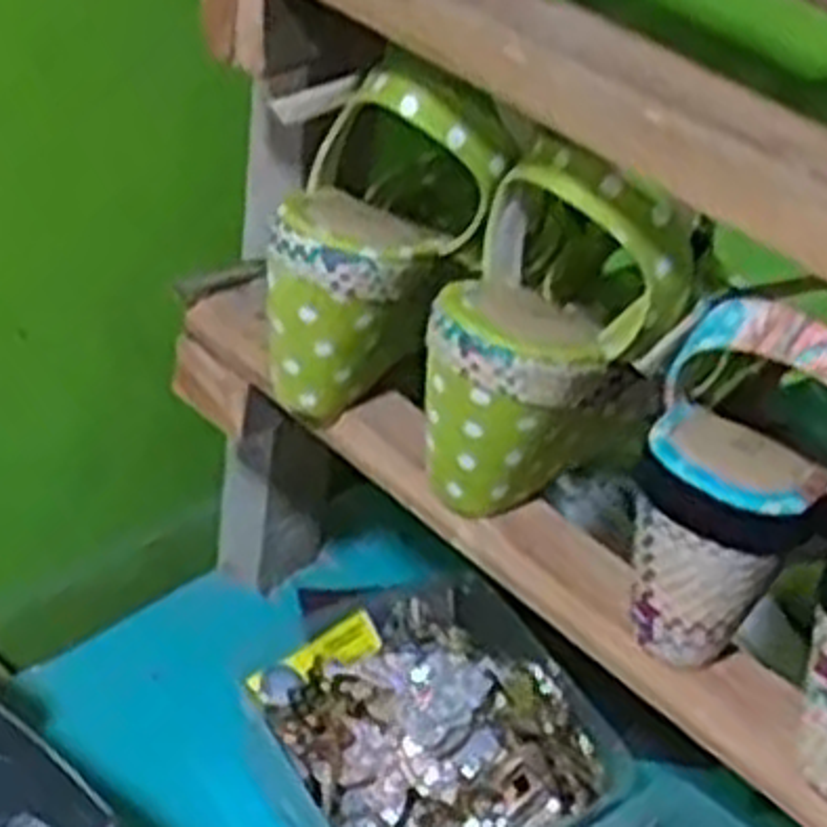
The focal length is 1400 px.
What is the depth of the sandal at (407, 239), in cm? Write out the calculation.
Endpoints: (461, 80), (277, 400)
Actual size ≈ 14.6 cm
Apparent size = √((461 − 277)² + (400 − 80)²) = 369 px
Distance = focal length × actual size ÷ apparent size = 1400 × 14.6 ÷ 369 = 55.4 cm
